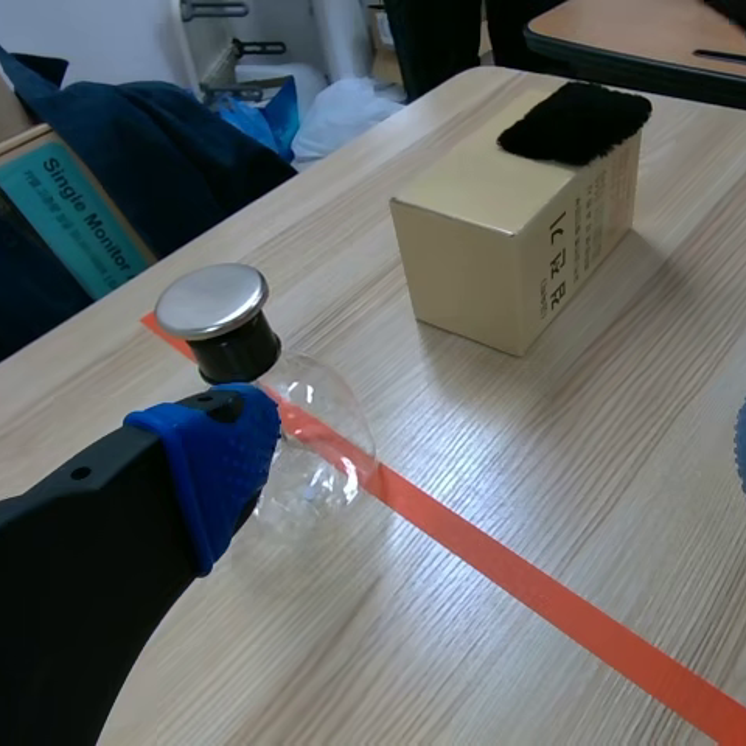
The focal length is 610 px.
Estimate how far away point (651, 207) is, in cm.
51.4
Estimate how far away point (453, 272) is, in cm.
40.1
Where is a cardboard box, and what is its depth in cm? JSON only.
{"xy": [505, 233], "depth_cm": 35.2}
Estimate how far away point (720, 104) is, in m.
0.667
